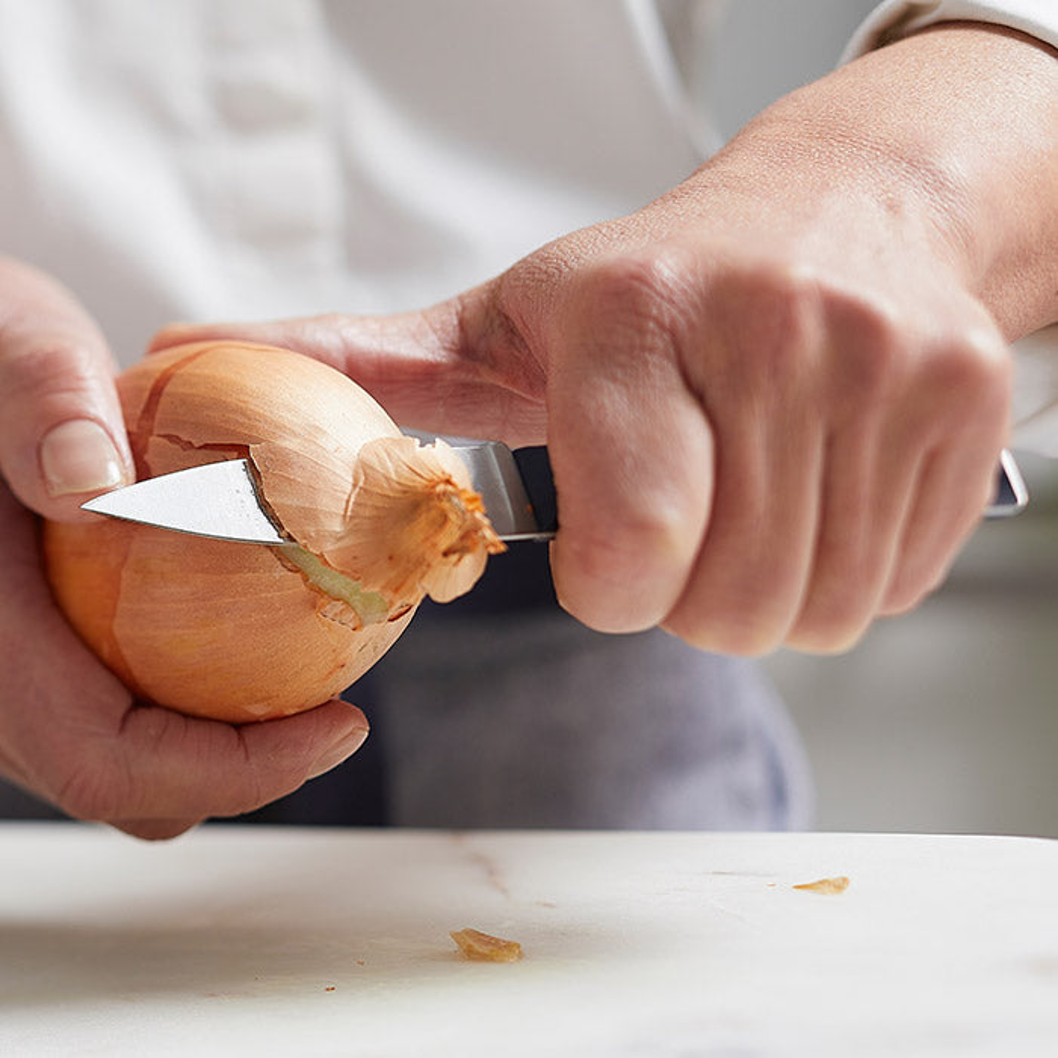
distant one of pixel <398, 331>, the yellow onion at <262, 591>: pixel <398, 331>
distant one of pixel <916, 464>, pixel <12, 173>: pixel <12, 173>
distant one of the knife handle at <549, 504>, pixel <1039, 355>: pixel <1039, 355>
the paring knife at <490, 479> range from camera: 15.7 inches
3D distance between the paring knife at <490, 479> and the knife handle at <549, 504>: 0.6 inches
